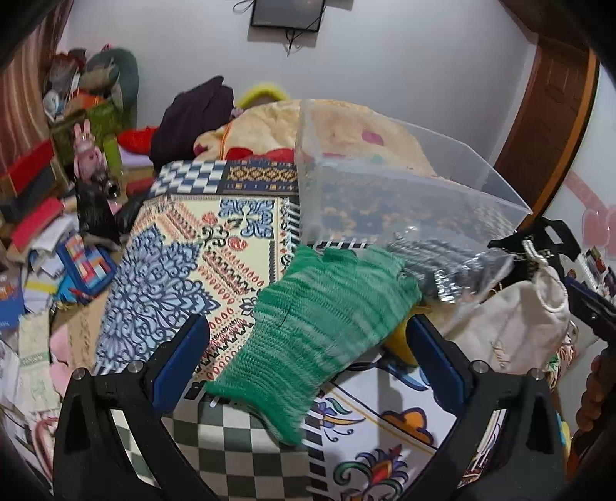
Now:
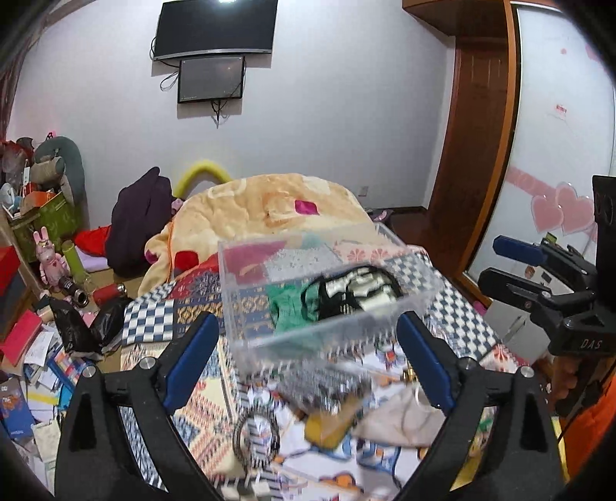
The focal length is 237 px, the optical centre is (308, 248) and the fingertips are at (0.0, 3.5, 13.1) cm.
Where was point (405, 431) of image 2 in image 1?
[500, 351]
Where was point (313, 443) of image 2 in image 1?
[389, 352]
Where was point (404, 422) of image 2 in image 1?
[503, 337]
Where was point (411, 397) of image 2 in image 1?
[517, 304]
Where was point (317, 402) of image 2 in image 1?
[430, 282]
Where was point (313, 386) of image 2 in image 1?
[421, 263]
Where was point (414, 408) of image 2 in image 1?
[518, 317]
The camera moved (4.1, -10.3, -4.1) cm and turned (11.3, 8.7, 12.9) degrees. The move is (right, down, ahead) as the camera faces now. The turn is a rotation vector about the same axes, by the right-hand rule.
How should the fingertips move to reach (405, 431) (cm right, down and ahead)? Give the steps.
In image 1: (500, 351)
Lens distortion: too large to triangulate
Depth: about 15.9 cm
Right of the camera: about 9.2 cm
Down from the camera: about 17.2 cm
From the fingertips = (right, down, depth) - fingertips = (9.2, 17.2, 15.9) - (0.0, 3.5, 13.1) = (9.2, 13.7, 2.8) cm
Between the fingers? no
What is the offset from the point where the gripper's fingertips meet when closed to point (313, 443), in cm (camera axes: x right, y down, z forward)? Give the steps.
In image 1: (389, 352)
Lens distortion: too large to triangulate
Depth: about 16.9 cm
Right of the camera: about 0.5 cm
Down from the camera: about 18.5 cm
From the fingertips = (right, down, depth) - fingertips = (0.5, 18.5, 16.9) - (0.0, 3.5, 13.1) = (0.5, 15.0, 3.8) cm
Between the fingers? no
